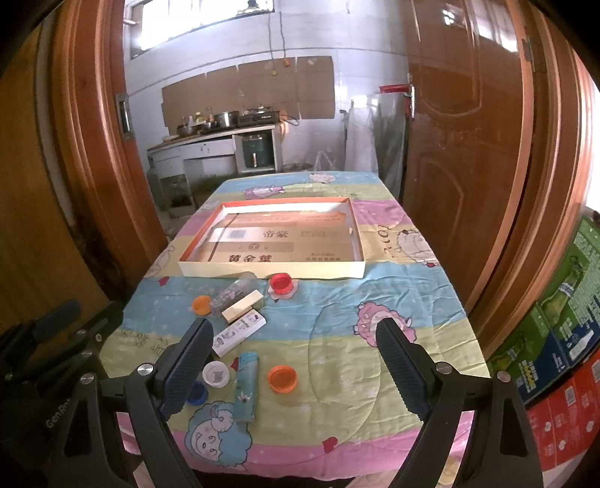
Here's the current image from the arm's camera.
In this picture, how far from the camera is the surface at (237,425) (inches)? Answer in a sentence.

The surface at (237,425) sits 7.1 inches from the camera.

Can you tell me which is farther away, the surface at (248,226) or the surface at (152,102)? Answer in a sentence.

From the camera's viewpoint, the farther of the surface at (248,226) and the surface at (152,102) is the surface at (152,102).

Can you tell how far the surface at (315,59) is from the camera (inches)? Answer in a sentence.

The distance from the camera to the surface at (315,59) is 61.2 inches.

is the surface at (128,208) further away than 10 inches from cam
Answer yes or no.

yes

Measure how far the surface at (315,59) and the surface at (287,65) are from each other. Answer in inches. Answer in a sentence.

The vector from the surface at (315,59) to the surface at (287,65) has a length of 10.7 inches.

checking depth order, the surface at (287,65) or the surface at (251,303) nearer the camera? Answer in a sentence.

Depth-wise, of the surface at (287,65) and the surface at (251,303), the nearer is the surface at (251,303).

